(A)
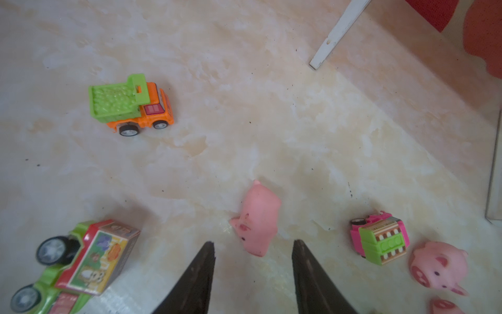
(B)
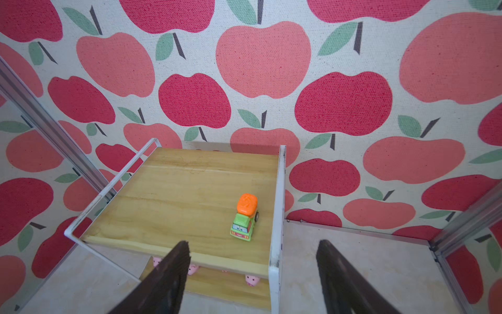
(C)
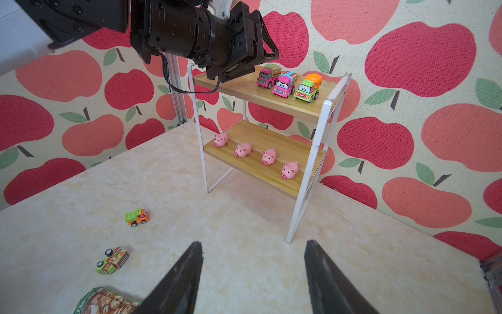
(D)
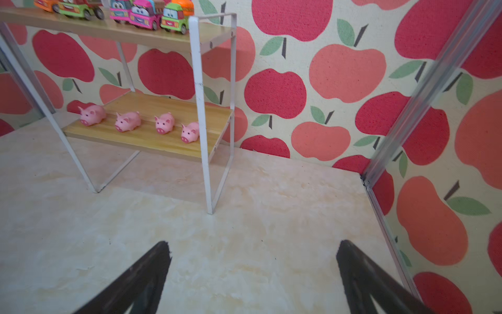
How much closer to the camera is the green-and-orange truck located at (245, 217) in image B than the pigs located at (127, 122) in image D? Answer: 109 mm
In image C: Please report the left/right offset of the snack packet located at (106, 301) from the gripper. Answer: left by 277 mm
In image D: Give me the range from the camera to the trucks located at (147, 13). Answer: approx. 227 mm
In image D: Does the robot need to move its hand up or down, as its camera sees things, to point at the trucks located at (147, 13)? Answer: up
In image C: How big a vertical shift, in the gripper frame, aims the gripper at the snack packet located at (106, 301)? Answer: down by 306 mm
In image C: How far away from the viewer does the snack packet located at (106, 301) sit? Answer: approx. 334 mm
